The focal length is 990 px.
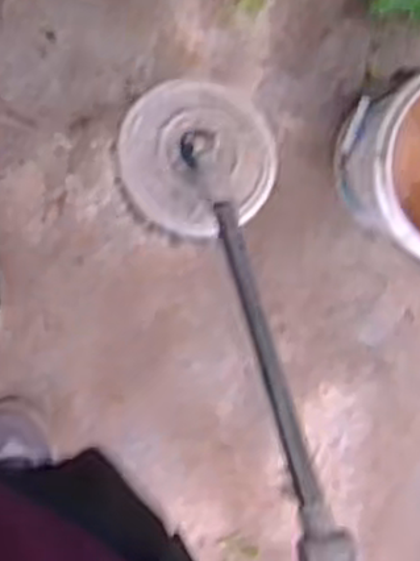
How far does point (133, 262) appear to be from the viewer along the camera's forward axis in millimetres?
1408

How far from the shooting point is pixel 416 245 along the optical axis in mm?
1212

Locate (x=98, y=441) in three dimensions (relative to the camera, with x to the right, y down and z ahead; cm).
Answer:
(-16.2, 23.3, 142.2)

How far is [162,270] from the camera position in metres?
1.420

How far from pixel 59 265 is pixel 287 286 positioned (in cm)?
33.0

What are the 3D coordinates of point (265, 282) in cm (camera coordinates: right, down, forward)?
(7.9, 0.3, 142.5)

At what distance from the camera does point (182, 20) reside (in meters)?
1.364

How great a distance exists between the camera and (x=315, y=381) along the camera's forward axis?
4.785 feet

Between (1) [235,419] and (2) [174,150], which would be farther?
(1) [235,419]

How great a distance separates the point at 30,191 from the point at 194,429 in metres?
0.424

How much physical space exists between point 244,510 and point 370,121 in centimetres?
59.8

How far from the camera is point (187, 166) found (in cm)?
93.8

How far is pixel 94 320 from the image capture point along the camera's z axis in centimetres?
140.6

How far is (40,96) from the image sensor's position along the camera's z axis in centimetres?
134.6

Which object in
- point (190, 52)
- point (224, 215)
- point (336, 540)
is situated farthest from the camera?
point (190, 52)

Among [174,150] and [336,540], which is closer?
[336,540]

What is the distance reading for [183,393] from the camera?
1453 millimetres

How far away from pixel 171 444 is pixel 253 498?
0.477ft

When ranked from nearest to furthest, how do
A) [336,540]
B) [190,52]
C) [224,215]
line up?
[336,540] < [224,215] < [190,52]

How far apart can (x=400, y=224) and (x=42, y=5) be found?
22.28 inches

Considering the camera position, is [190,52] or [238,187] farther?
[190,52]

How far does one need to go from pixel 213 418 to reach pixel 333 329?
0.219m

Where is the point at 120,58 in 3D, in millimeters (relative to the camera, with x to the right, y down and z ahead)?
(-124, -307, 1351)
